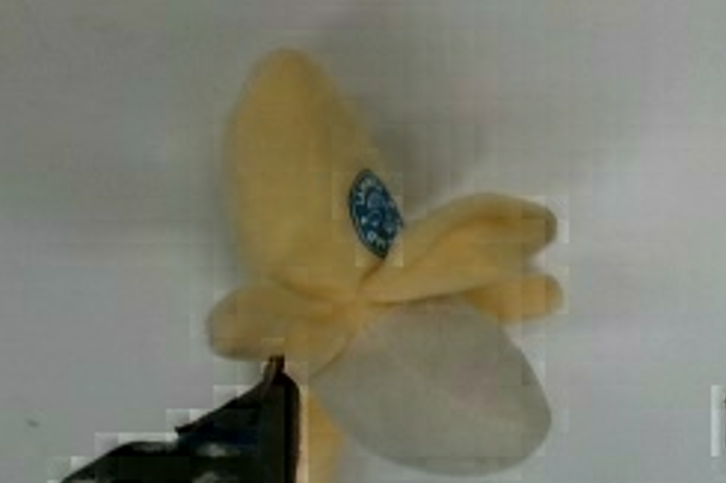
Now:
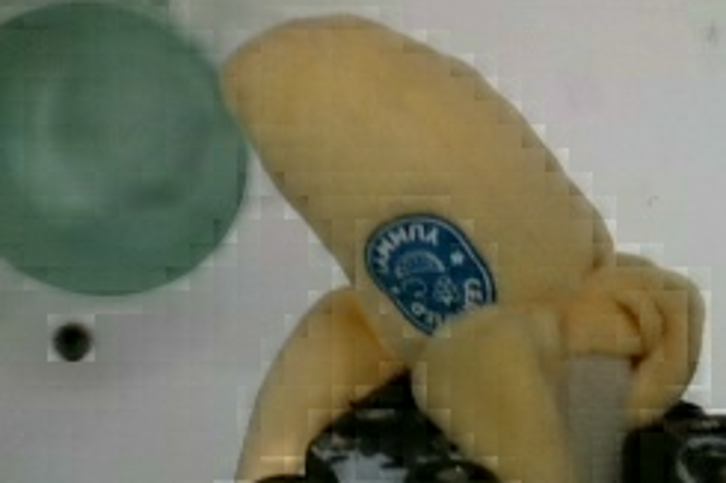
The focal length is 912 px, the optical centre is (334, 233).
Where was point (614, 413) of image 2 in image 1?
moved
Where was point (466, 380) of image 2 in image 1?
moved
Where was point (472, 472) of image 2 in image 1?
on the gripper
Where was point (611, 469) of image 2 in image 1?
on the gripper
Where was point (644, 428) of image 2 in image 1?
on the gripper
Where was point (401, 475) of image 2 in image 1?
on the gripper
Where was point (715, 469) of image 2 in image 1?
on the gripper
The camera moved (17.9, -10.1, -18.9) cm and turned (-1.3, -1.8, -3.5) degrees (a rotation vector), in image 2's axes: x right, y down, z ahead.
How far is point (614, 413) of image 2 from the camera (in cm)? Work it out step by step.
In image 1: it moved, so can't triangulate
Depth ≈ 14.4 cm
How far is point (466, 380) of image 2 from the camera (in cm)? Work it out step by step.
In image 1: it moved, so can't triangulate
Depth ≈ 13.4 cm
